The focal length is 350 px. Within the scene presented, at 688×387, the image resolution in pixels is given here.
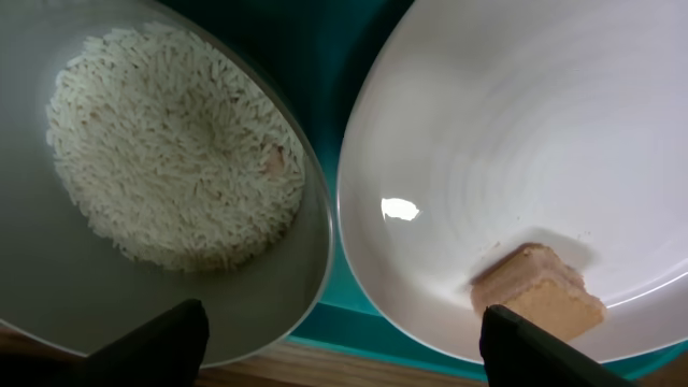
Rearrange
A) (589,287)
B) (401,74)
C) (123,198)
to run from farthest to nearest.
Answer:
(589,287) → (123,198) → (401,74)

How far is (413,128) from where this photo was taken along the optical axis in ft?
0.400

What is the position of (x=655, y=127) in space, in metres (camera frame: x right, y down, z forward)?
(0.110, -0.024, 0.123)

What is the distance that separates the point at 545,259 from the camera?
14.3 cm

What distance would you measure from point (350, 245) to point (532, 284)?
73mm

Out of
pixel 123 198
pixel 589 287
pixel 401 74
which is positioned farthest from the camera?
pixel 589 287

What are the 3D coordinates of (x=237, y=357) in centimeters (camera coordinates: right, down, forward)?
(-3.7, 5.5, 11.7)

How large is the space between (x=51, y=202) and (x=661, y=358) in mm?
279

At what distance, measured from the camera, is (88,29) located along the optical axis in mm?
108

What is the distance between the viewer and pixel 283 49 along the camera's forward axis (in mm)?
112

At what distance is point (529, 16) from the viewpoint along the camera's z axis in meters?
0.104

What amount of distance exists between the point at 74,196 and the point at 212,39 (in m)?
0.084

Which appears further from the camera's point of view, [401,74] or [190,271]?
[190,271]

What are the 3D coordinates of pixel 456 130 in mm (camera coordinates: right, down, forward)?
(39, -23, 123)

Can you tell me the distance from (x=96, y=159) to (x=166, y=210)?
0.098 ft

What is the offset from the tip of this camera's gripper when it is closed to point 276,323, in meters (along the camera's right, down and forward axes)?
(-0.022, 0.009, 0.022)

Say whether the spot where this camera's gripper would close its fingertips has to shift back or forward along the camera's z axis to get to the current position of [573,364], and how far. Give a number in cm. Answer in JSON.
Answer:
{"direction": "back", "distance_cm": 3.4}

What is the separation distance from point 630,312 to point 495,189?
0.098 m

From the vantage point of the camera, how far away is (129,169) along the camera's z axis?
127 millimetres

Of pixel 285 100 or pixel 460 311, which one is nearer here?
pixel 285 100

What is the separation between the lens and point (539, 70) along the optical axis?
0.113m

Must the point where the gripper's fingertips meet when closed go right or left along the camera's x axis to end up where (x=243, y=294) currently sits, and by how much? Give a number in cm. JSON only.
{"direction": "left", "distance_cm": 3.9}

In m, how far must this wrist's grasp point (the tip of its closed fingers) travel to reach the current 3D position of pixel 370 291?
0.046

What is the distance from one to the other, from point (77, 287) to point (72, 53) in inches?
3.27

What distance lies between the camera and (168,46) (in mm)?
111

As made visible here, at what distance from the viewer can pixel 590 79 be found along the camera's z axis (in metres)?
0.115
